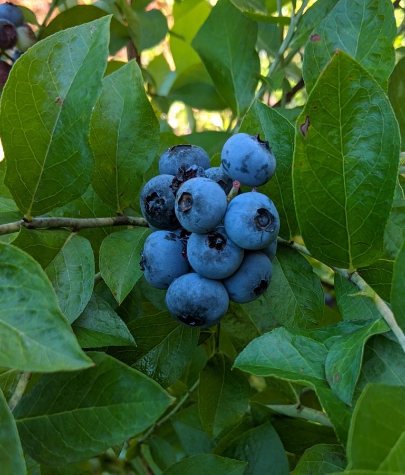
Q1. Give an estimate of the overall length of the green leaf @ x=345, y=166. Report lengths in cm. Format: JSON
A1. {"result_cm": 5.4}

Q2. Find the true width of the cluster of blueberries @ x=210, y=228. Report lengths in cm. Format: JSON
A2. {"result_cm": 3.5}

Q3. Roughly how long would you say the cluster of blueberries @ x=210, y=228 is? Report lengths in cm. Format: JSON
A3. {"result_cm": 5.0}

Q4. For a 4 cm opening, is the green leaf @ x=345, y=166 narrow enough? Format: JSON
A4. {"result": true}

